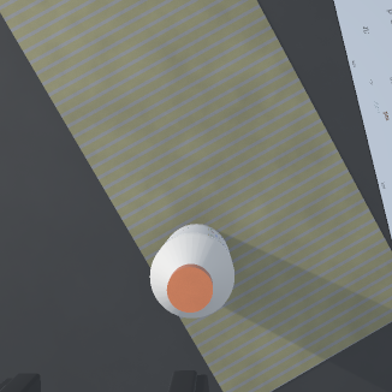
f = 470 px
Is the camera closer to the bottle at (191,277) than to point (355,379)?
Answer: yes
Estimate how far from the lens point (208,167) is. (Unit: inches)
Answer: 17.9
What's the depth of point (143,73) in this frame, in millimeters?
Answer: 456
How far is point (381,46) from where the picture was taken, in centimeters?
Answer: 131.8
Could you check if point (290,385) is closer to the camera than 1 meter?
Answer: yes
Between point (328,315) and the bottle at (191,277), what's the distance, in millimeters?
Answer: 212
